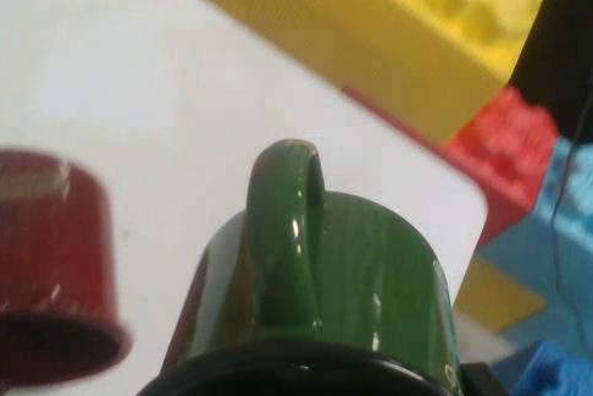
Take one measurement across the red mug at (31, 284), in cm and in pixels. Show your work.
Real span ~ 11.5 cm
Edges: (31, 152), (31, 384)
Span in pixels = 384 - 152 = 232 px
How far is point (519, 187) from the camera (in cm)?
99.0
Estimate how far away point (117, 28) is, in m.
0.52
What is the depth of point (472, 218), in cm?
59.9
